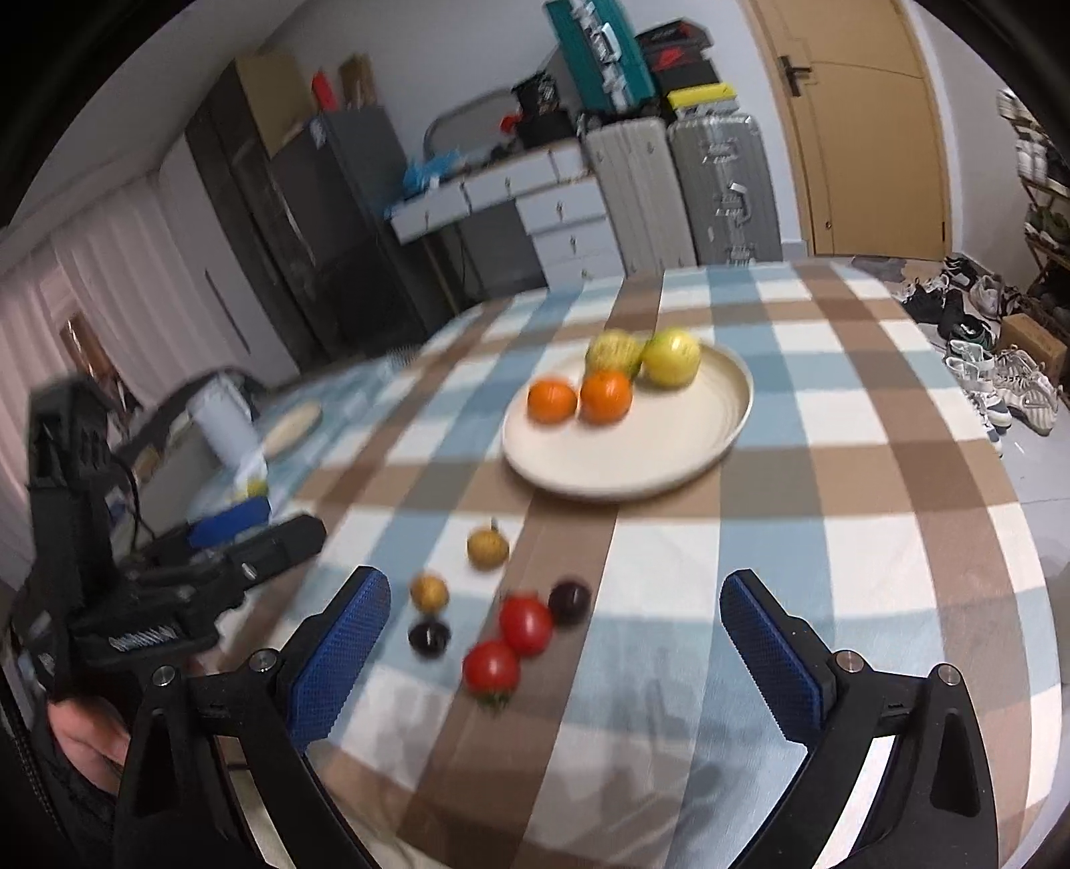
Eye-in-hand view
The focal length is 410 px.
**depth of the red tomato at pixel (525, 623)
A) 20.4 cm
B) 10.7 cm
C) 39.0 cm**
A

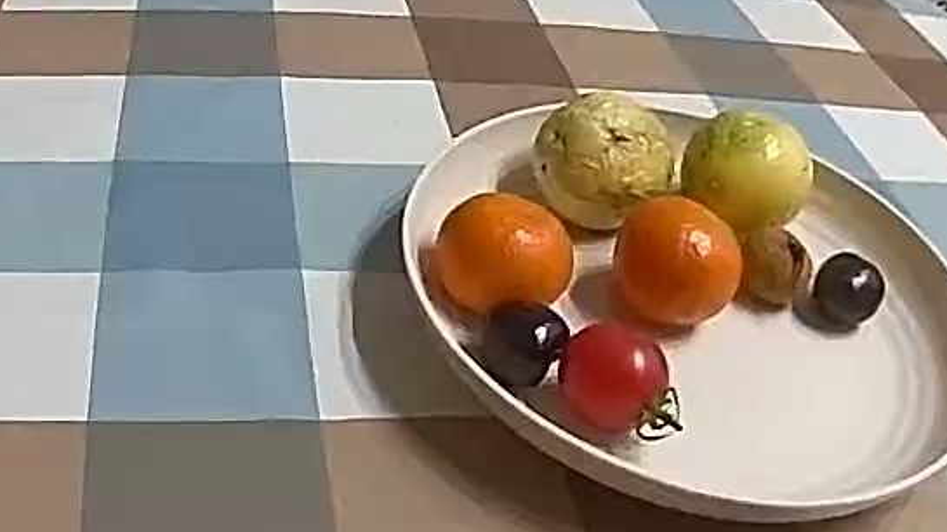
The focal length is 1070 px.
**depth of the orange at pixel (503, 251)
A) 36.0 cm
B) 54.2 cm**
A

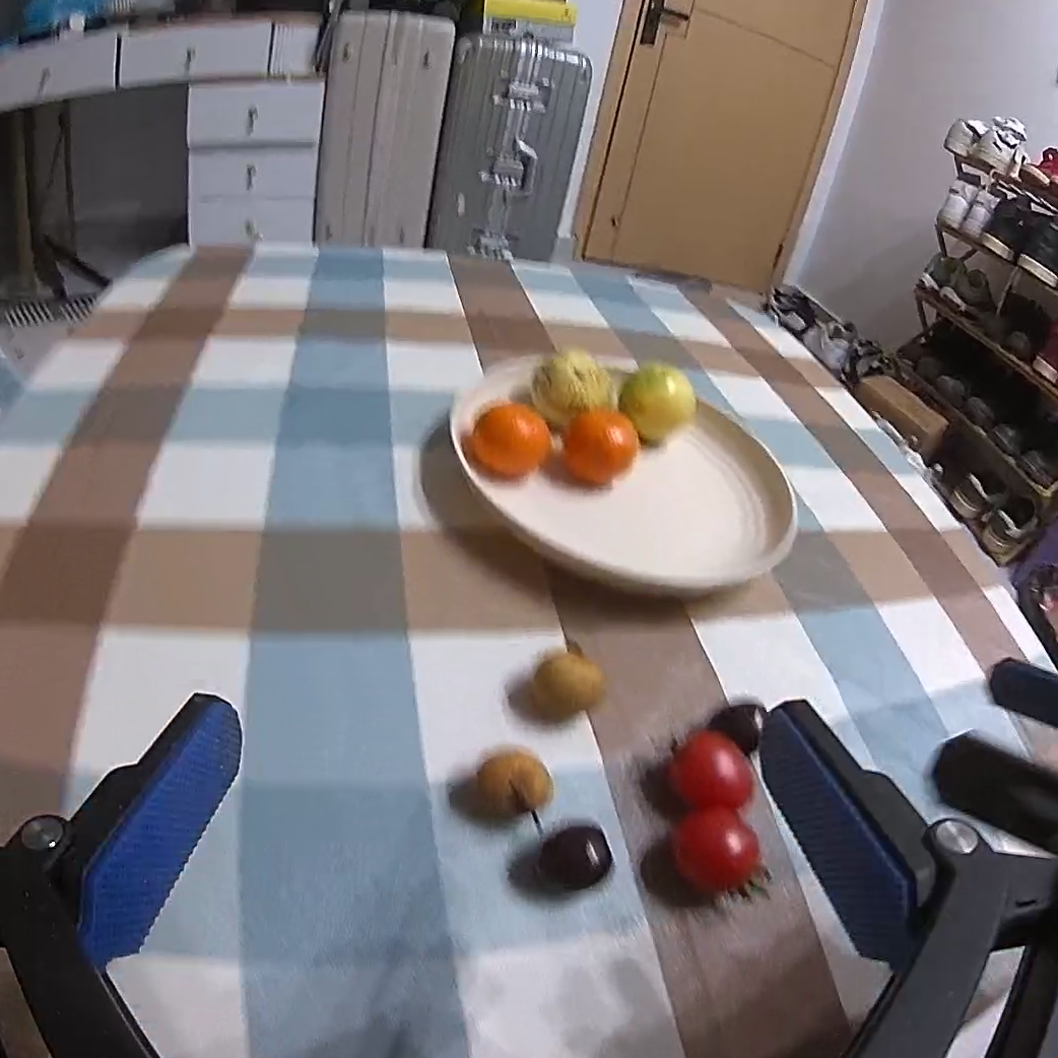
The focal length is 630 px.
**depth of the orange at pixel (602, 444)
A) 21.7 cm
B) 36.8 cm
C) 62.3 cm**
B

